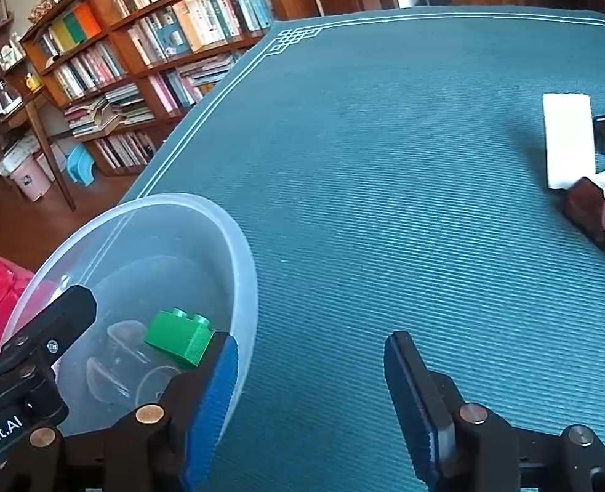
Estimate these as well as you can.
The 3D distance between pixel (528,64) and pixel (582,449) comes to 32.3 centimetres.
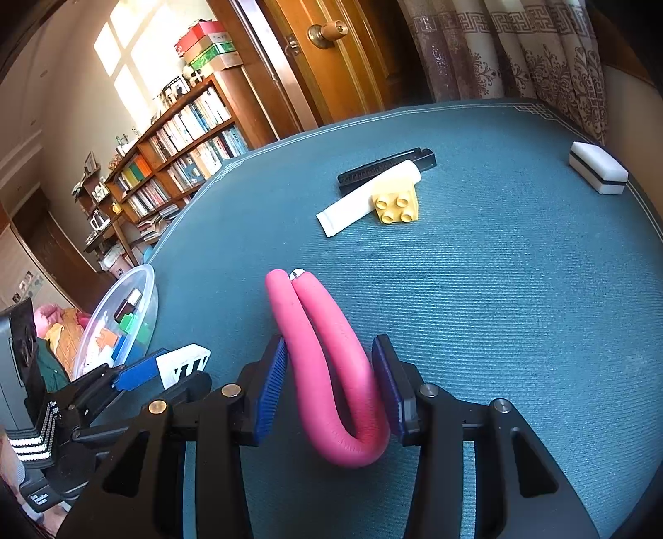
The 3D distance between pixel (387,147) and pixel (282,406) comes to 31.0 centimetres.
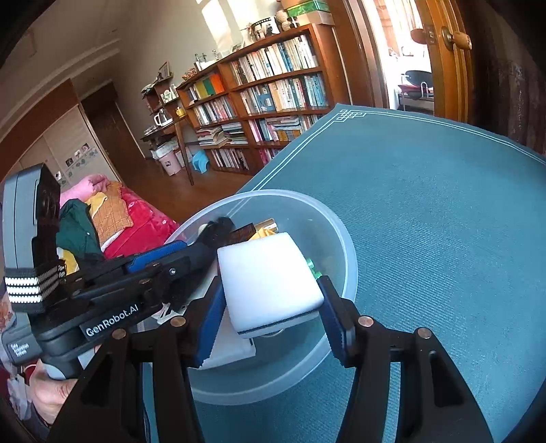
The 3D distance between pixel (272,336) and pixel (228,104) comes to 177.3 centimetres.
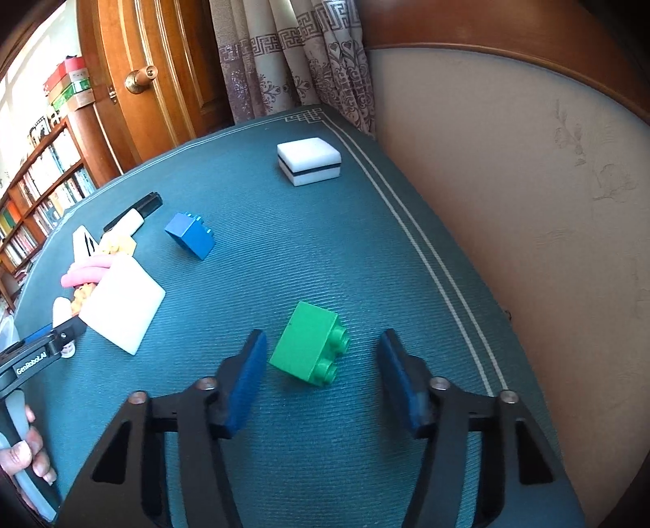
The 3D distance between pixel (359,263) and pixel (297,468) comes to 12.5 centimetres.
